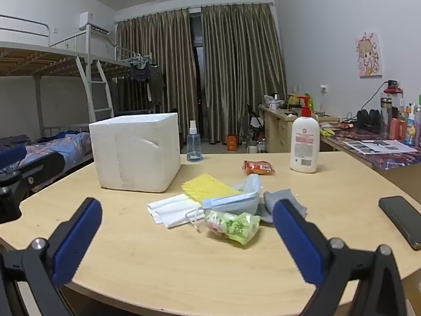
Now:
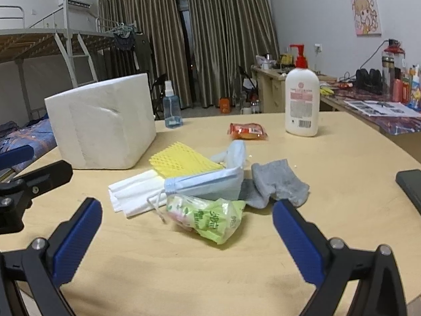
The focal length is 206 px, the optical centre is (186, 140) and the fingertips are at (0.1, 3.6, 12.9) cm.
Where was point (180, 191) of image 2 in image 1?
[214, 208]
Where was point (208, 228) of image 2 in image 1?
[235, 233]
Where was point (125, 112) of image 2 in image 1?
[163, 145]
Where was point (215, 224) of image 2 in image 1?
[241, 230]
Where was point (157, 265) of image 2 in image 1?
[197, 260]
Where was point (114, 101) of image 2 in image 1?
[157, 136]
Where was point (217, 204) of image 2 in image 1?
[242, 216]
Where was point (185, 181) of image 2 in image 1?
[218, 200]
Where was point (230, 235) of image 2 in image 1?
[250, 238]
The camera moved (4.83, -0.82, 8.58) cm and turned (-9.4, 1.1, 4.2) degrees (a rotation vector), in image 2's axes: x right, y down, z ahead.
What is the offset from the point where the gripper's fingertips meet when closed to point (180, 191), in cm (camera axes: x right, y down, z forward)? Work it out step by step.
In image 1: (214, 208)
Lens distortion: too large to triangulate
Depth ≈ 22.3 cm
Right of the camera ≈ -0.7 cm
Down from the camera ≈ 5.7 cm
Offset = (right, down, depth) − fingertips = (-0.7, 5.7, 22.3) − (0.1, 3.6, 12.9) = (-0.8, 2.1, 9.4) cm
Between the fingers? no
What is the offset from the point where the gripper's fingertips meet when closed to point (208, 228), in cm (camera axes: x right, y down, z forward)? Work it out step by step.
In image 1: (235, 233)
Lens distortion: too large to triangulate
Depth ≈ 18.8 cm
Right of the camera ≈ 2.2 cm
Down from the camera ≈ 8.6 cm
Offset = (right, down, depth) − fingertips = (2.2, 8.6, 18.8) − (0.1, 3.6, 12.9) = (2.1, 5.0, 5.9) cm
Between the fingers? no
